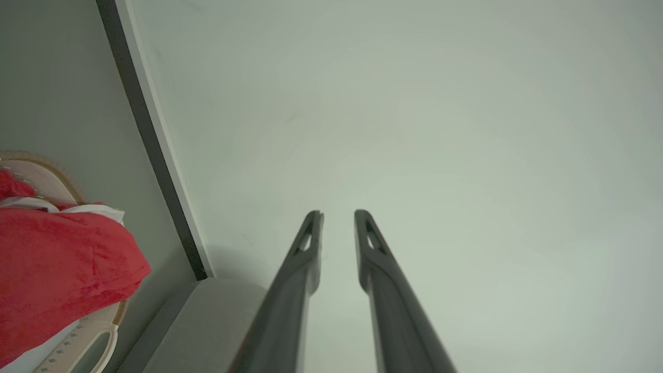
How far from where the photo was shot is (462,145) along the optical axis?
1.856 feet

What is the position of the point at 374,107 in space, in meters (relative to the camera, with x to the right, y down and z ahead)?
(0.092, -0.192, 0.538)

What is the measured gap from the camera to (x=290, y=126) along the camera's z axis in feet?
1.87

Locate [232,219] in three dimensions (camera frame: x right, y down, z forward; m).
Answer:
(-0.282, 0.062, 0.721)

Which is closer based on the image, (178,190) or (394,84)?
(394,84)

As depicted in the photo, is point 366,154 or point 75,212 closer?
point 75,212

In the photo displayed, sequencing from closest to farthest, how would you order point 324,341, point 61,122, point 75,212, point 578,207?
point 75,212 → point 61,122 → point 578,207 → point 324,341

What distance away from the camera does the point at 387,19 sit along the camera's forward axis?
456 millimetres

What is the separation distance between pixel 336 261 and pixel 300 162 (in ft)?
1.11

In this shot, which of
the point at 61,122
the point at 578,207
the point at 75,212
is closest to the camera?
the point at 75,212

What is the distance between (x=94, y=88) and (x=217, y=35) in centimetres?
26.4

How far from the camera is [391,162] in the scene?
0.60 metres

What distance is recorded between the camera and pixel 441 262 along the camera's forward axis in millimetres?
749

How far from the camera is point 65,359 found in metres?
0.32

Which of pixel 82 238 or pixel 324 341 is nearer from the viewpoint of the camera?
pixel 82 238

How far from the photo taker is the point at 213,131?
588mm

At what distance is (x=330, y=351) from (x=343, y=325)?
20.0 centimetres

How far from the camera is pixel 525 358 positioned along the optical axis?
0.94 meters

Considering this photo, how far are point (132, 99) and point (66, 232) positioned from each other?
0.38m

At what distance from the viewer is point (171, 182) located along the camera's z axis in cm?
66.1

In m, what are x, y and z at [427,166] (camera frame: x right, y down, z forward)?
(0.227, -0.074, 0.600)

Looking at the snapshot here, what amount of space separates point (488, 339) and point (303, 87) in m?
1.06

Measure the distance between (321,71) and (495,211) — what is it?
1.797 feet
